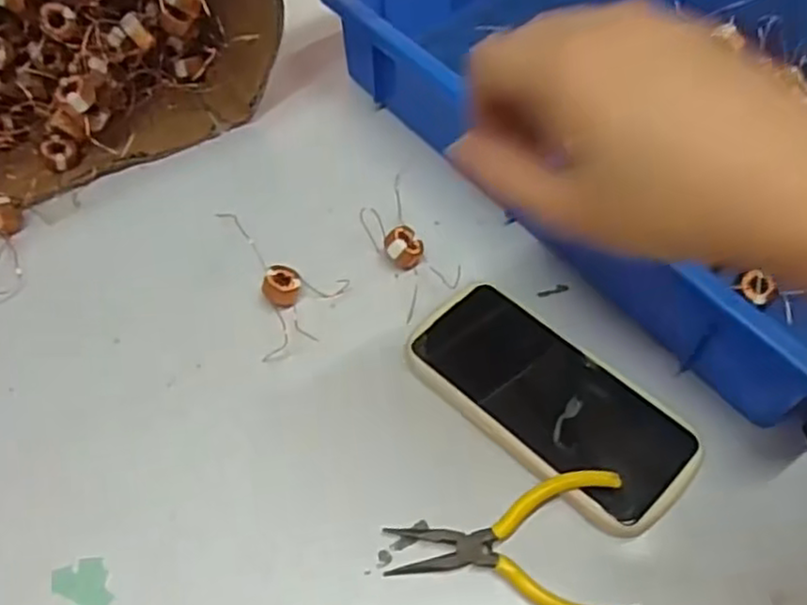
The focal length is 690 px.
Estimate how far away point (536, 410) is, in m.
0.39
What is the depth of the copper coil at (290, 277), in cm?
44.6
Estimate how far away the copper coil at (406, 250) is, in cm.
45.6
